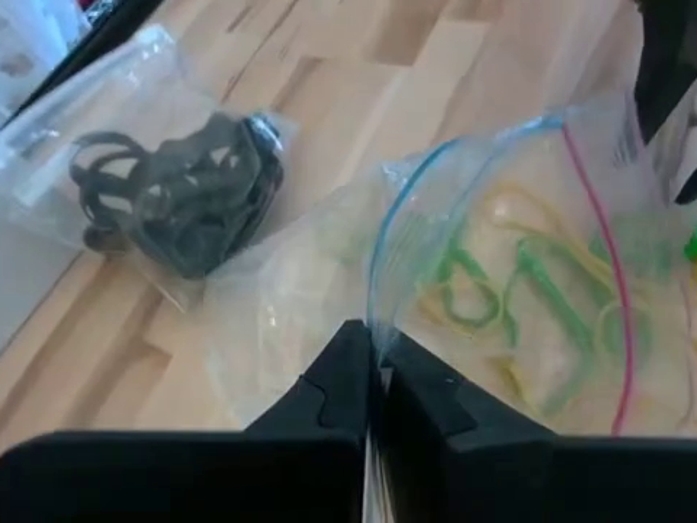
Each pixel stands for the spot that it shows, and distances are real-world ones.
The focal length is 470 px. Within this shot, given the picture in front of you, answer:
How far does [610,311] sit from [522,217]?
6.5cm

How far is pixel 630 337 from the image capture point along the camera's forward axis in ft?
0.728

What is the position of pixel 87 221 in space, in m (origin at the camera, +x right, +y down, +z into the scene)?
(-0.144, -0.022, 0.248)

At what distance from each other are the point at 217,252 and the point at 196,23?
10.92 inches

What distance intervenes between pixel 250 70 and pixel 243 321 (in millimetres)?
215

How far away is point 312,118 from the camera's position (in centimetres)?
32.8

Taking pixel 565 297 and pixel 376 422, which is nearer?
pixel 376 422

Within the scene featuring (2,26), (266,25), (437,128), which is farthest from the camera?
(2,26)

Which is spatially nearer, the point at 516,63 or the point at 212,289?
the point at 212,289

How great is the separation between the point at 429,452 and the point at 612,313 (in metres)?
0.199

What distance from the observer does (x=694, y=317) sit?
8.74 inches

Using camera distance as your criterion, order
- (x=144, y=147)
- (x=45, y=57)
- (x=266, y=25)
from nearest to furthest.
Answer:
(x=144, y=147)
(x=266, y=25)
(x=45, y=57)

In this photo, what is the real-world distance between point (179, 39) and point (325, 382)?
16.66 inches

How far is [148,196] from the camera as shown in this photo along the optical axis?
0.243m

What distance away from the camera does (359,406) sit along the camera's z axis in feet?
0.219

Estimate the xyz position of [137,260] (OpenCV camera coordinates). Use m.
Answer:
(-0.114, 0.000, 0.245)

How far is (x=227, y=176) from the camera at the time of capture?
0.825ft

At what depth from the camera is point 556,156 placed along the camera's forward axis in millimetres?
278

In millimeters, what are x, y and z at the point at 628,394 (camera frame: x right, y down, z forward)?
(120, 58, 211)

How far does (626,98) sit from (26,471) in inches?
13.29

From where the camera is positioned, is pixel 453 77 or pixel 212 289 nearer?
pixel 212 289

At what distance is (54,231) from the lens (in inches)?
9.82

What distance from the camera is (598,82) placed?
0.982 ft
